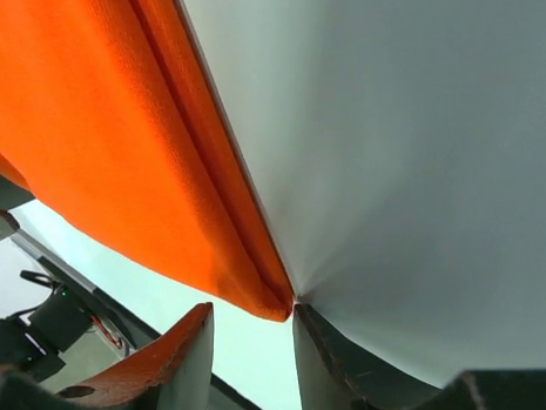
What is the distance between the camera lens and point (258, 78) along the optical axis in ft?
0.30

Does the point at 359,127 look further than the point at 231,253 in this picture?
No

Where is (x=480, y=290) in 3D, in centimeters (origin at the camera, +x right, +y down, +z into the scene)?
(4.1, 1.7, 9.1)

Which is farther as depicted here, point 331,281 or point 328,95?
point 331,281

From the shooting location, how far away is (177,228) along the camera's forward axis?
0.433ft

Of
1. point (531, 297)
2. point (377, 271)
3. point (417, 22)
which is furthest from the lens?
point (377, 271)

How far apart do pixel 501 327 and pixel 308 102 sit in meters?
0.06

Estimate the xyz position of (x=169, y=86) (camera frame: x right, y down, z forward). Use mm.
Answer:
(-22, -25, 99)

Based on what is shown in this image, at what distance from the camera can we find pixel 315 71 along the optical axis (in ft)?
0.26

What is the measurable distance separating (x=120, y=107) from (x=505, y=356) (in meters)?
0.10

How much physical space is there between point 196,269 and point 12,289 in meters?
0.84

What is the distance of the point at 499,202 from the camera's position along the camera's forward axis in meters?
0.07

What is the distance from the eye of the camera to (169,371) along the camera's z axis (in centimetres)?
8.2

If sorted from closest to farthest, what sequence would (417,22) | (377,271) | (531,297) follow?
(417,22) → (531,297) → (377,271)

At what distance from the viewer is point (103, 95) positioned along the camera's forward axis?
110 mm

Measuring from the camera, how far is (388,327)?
12.7cm

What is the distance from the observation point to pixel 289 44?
0.08 meters

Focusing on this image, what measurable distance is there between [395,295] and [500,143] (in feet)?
0.18

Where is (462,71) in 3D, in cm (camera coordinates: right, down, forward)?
(2.5, -1.8, 6.3)

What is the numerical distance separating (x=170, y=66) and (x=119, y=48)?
0.01 metres

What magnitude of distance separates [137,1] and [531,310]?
9.4 cm

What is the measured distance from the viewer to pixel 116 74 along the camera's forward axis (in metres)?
0.10

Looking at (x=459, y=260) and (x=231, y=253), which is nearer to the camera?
(x=459, y=260)
